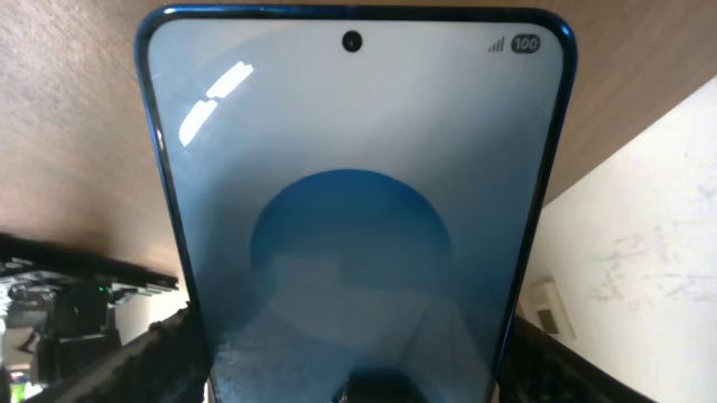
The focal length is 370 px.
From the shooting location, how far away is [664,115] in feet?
1.392

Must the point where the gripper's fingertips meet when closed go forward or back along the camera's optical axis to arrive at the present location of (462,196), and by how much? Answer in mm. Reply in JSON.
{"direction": "back", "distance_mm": 21}

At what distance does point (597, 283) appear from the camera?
2.074ft

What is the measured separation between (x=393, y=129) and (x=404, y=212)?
1.8cm

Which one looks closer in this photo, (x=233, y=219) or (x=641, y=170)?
(x=233, y=219)

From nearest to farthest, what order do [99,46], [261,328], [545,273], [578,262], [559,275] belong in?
[261,328] < [99,46] < [578,262] < [559,275] < [545,273]

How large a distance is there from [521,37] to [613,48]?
29.5 cm

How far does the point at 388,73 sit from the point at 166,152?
0.046m

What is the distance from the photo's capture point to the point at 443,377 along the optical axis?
0.314 feet

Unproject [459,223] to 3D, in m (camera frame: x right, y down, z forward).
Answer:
(0.021, 0.004, 0.077)

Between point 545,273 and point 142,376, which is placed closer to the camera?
point 142,376

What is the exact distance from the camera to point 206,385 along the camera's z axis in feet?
0.323

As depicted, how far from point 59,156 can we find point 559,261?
2.652 feet

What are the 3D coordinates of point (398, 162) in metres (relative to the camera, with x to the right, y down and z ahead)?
(0.008, -0.008, 0.072)

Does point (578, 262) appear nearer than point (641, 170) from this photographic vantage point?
No

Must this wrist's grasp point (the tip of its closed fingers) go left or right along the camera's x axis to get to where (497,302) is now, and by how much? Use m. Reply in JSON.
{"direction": "right", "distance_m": 0.034}

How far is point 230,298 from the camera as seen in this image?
0.087m

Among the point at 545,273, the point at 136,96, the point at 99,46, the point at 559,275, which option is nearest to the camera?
the point at 99,46

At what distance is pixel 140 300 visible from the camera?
22.73 inches

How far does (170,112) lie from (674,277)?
0.605m

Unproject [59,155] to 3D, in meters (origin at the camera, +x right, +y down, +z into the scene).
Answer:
(-0.222, -0.035, 0.268)

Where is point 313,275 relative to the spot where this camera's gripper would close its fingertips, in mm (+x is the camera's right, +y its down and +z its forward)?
(-10, -17, -11)

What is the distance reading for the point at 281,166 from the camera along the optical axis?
0.073 metres

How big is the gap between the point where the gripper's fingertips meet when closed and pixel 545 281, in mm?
854

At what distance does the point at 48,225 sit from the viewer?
0.371 metres

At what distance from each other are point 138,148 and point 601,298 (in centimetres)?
72.2

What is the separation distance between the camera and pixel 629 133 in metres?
0.456
